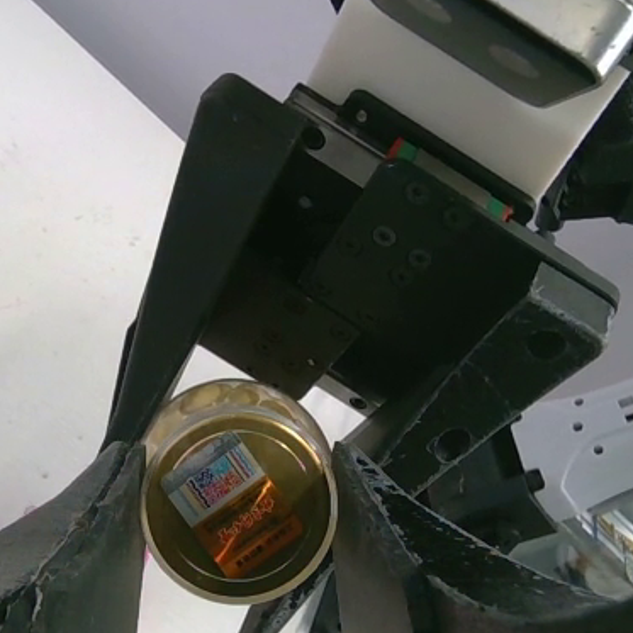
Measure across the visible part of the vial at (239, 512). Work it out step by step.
Physical size ≈ 4.7 cm
Edges: (239, 380), (239, 603)
Size in pixels = 603 - 380 = 223 px
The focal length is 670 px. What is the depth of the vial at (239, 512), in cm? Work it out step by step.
Depth = focal length * physical size / size in pixels = 670 * 4.7 / 223 = 14.1 cm
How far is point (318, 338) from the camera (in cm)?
18.2
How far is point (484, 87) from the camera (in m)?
0.139
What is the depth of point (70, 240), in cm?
49.6
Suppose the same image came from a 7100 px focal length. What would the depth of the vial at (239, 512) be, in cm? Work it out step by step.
Depth = focal length * physical size / size in pixels = 7100 * 4.7 / 223 = 149.6 cm
